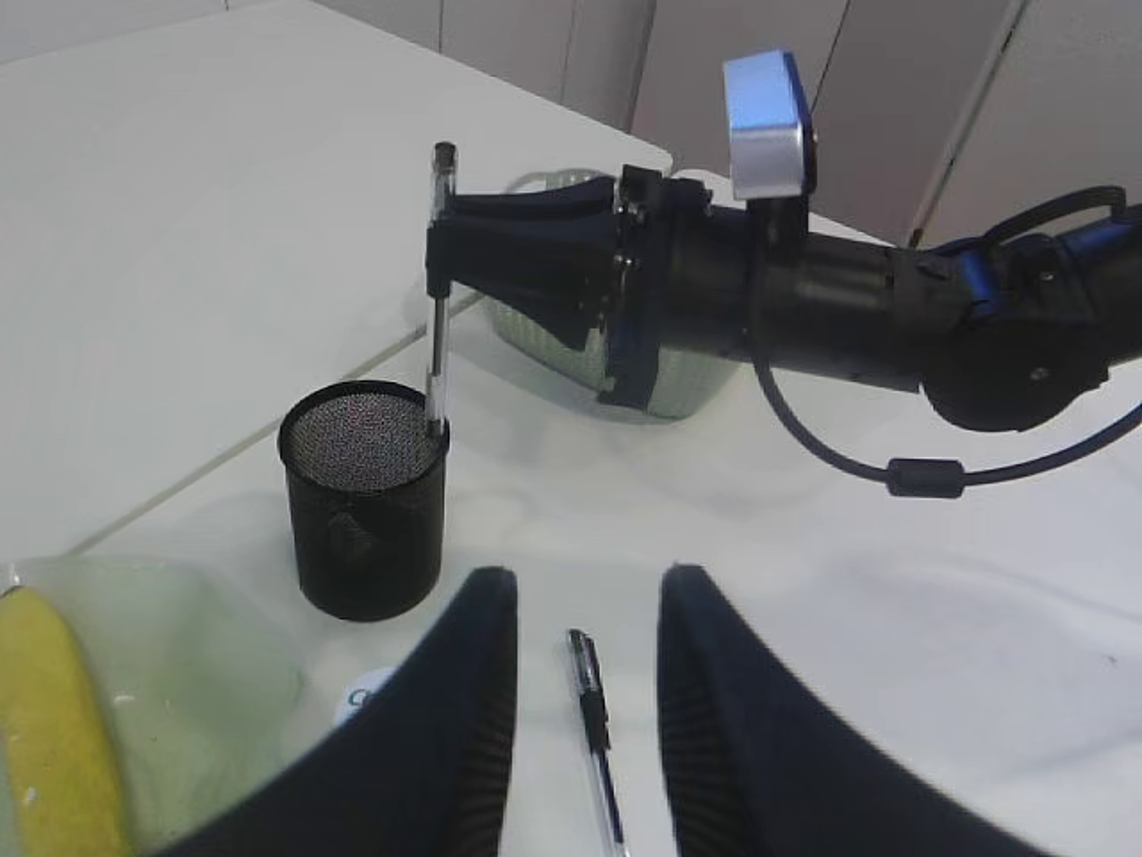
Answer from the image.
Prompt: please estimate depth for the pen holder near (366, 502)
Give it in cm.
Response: 41.4

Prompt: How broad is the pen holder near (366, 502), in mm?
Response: 75

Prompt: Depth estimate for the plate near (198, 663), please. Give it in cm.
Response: 41.3

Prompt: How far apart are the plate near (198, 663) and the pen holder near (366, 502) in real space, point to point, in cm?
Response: 10.8

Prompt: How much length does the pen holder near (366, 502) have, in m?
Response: 0.129

